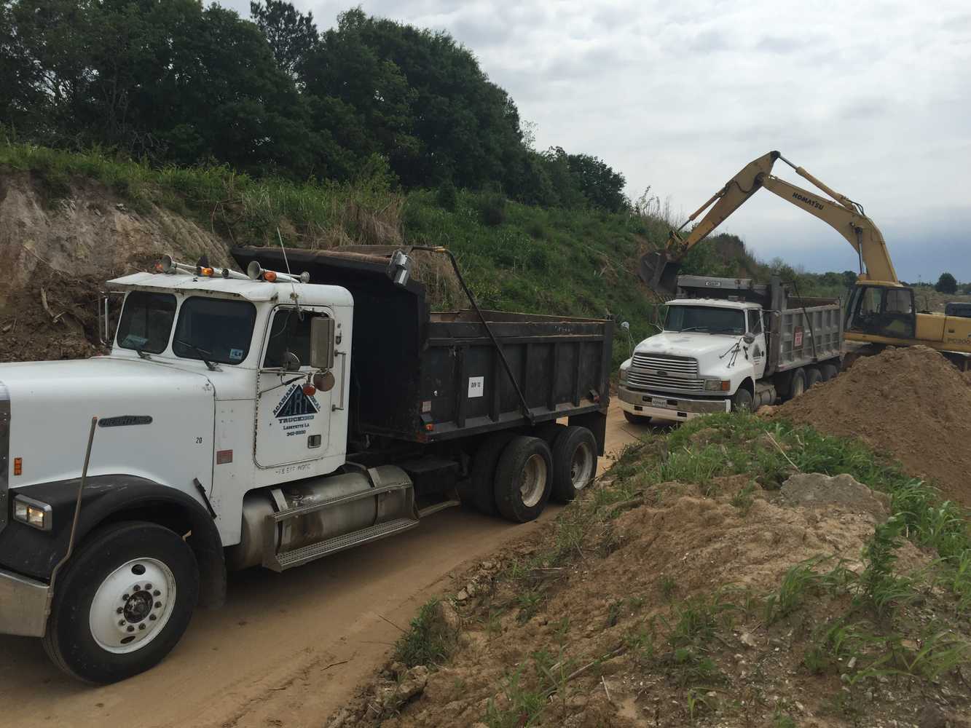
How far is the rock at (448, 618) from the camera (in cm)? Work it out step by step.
Edges: (440, 600), (458, 630)
Real size: about 25.4 cm
Size in pixels = sqrt((458 - 440)^2 + (630 - 600)^2) = 35 px
Focal length: about 710 px
Distance from the camera = focal length * real size / size in pixels = 710 * 25.4 / 35 = 515.3 cm
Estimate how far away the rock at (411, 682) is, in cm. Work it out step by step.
Edges: (419, 665), (405, 702)
Real size: about 23.7 cm
Size in pixels = sqrt((419 - 405)^2 + (702 - 665)^2) = 40 px
Distance from the camera = focal length * real size / size in pixels = 710 * 23.7 / 40 = 420.7 cm
